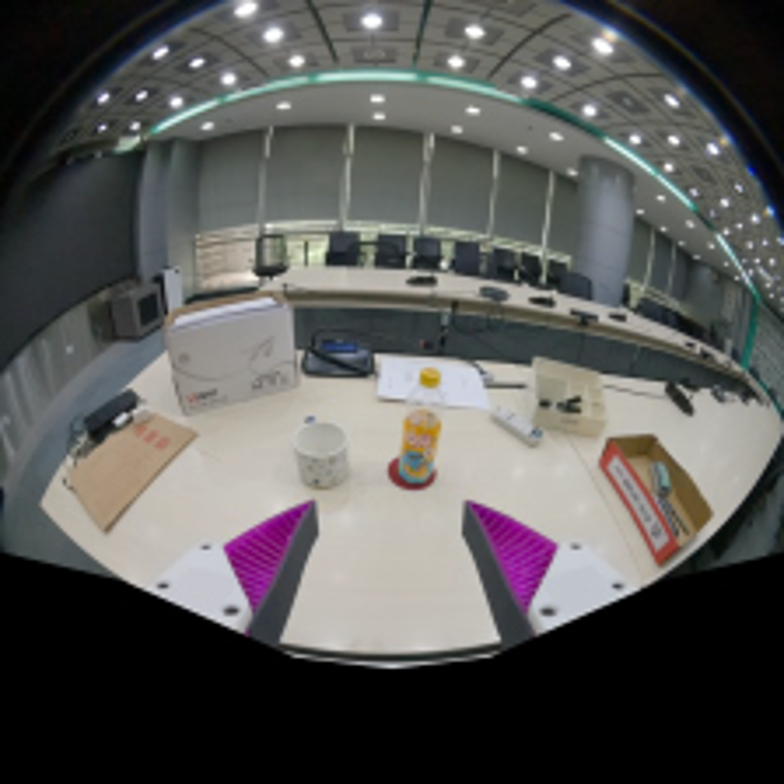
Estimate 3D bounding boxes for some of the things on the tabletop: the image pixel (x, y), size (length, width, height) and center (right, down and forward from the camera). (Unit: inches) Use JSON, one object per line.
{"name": "white mug", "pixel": [323, 463], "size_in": [3.9, 3.5, 3.2], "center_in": [-4.9, 4.5, 20.5]}

